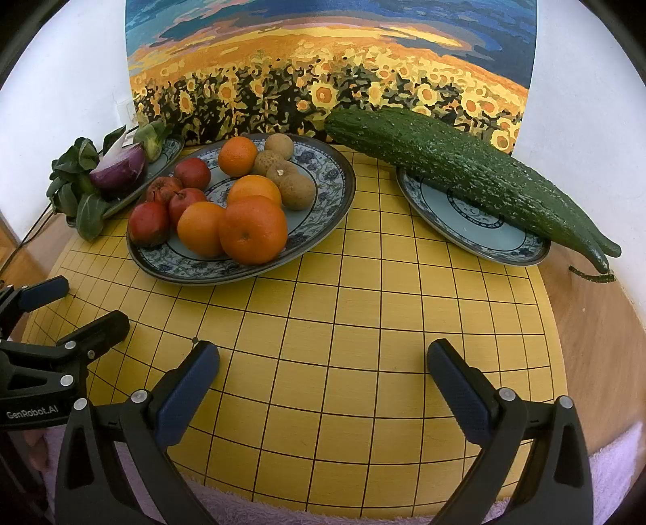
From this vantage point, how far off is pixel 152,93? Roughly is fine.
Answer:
Around 21cm
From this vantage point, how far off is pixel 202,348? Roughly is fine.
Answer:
Around 9cm
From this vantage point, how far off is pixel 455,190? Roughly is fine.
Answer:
Around 16cm
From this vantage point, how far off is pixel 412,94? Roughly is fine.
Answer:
Around 19cm
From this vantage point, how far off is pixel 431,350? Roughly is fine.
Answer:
Around 10cm
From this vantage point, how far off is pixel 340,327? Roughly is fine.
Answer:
Around 12cm
